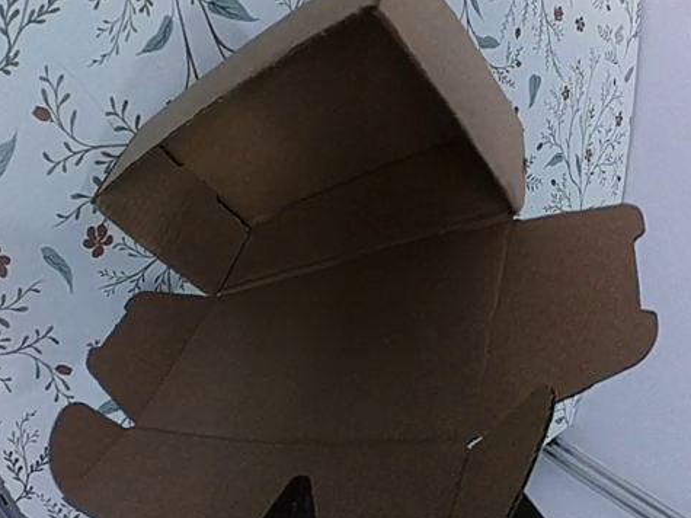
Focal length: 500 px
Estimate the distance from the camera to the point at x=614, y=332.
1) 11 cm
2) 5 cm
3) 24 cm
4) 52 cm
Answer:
1
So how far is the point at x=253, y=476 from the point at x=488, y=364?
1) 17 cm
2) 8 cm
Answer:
2
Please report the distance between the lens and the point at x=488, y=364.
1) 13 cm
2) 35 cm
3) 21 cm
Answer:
1
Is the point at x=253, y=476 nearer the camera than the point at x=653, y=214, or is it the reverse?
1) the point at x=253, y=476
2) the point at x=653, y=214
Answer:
1
